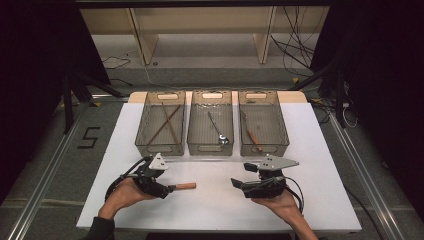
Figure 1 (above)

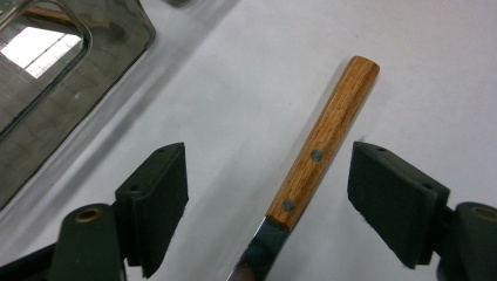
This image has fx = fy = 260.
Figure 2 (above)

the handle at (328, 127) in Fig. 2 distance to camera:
0.125 meters
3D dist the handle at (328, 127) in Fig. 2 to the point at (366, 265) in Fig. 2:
0.066 meters
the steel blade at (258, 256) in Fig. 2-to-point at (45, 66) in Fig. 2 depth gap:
0.039 meters
